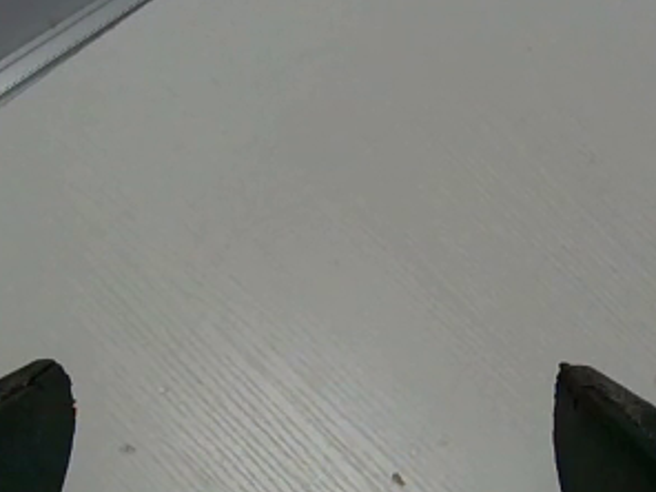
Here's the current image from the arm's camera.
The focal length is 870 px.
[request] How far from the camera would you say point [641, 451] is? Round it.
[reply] approx. 4 inches
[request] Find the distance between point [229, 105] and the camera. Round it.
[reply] approx. 17 inches
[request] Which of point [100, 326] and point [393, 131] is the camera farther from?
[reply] point [393, 131]
